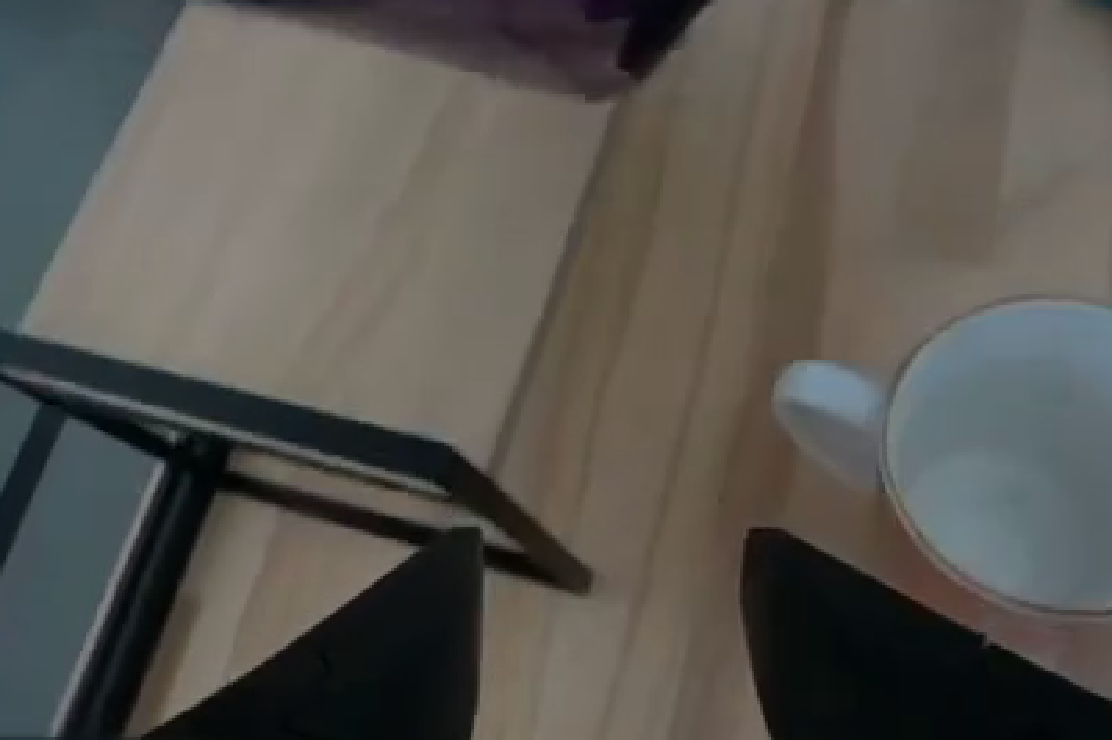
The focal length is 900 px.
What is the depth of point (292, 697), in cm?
6.5
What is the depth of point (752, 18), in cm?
46.6
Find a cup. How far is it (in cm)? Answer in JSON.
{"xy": [1049, 442], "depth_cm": 24.7}
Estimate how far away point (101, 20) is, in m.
1.972
